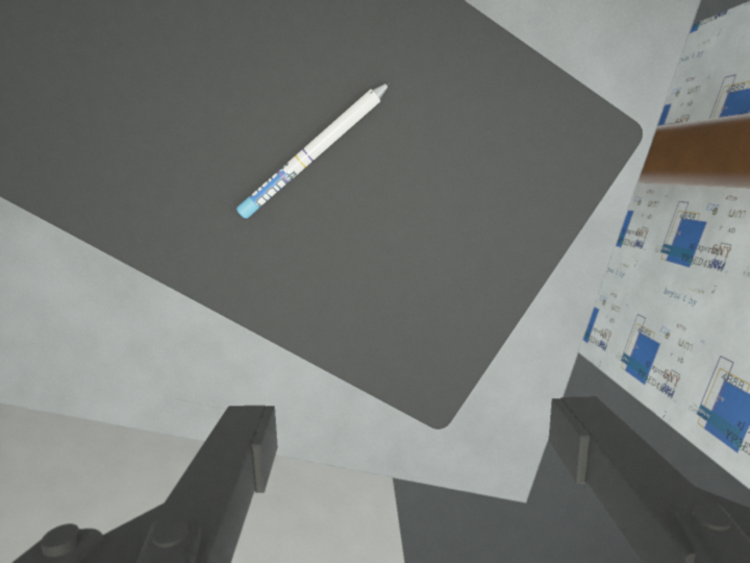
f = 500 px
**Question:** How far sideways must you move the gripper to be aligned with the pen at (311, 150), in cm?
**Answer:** Left: 4.3cm

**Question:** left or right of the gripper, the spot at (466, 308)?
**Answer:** Right

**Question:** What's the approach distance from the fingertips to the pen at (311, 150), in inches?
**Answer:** ~8.5in

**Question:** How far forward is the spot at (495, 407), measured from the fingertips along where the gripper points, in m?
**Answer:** ~0.225m

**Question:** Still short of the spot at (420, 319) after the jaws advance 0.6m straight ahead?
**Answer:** Nope

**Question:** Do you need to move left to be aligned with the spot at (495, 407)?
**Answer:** Nope

